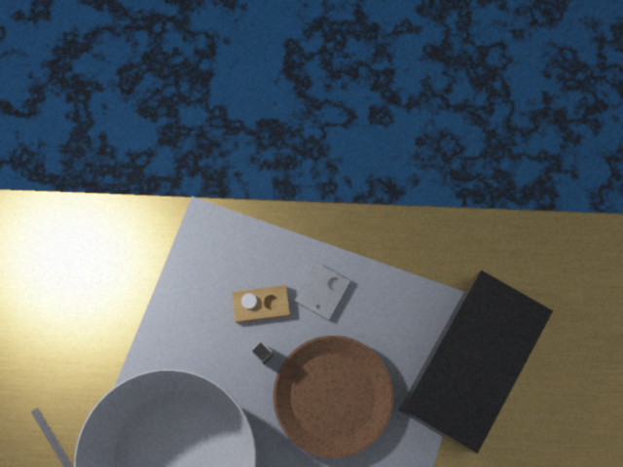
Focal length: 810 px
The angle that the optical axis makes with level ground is 77 deg.
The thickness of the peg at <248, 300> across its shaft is 2 cm.
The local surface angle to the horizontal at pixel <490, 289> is 0 deg.
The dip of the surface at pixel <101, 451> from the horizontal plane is 72 deg.
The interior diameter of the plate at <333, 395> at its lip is 15 cm.
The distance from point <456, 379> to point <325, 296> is 21 cm.
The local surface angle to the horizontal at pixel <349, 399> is 0 deg.
